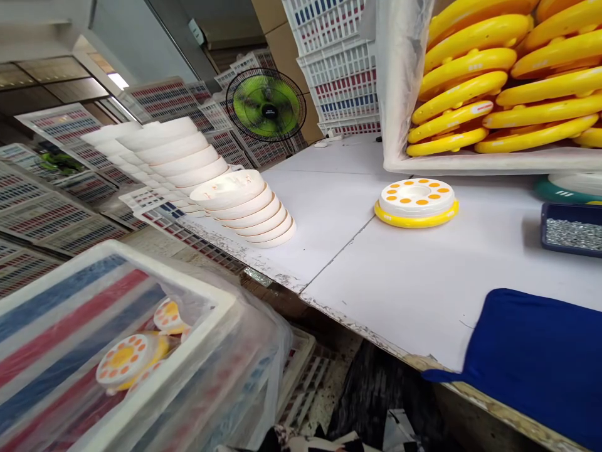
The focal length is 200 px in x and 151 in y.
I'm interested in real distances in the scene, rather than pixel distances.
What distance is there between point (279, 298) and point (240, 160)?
2984mm

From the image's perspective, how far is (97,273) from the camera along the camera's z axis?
2.124 ft

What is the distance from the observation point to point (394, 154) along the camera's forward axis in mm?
528

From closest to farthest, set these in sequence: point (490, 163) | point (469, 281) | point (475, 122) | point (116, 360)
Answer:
point (469, 281) < point (490, 163) < point (475, 122) < point (116, 360)

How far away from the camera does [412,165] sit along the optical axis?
0.505 metres

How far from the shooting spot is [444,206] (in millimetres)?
394

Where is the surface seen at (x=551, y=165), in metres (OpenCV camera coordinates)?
(0.496, -0.159, 0.347)

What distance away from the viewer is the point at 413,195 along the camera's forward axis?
42.9 centimetres

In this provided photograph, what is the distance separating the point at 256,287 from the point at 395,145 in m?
0.975

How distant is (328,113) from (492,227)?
131.2 centimetres

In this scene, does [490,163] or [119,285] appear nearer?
[490,163]

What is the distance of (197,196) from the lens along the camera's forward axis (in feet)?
1.434

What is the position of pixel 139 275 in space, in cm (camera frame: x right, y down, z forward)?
(-53.7, 22.2, 70.9)

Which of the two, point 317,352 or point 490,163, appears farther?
point 317,352

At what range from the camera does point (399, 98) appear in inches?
16.90

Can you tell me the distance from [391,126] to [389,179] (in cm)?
23.5

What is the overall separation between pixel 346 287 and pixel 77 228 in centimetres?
335.1

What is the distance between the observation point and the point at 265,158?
3369 millimetres

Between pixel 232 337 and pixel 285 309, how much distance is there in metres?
0.604

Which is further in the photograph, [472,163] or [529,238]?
[472,163]

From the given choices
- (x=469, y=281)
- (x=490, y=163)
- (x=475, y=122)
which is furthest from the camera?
(x=475, y=122)

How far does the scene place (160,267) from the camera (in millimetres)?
443

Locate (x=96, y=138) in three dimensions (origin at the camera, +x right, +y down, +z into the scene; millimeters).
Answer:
(-558, -318, 586)
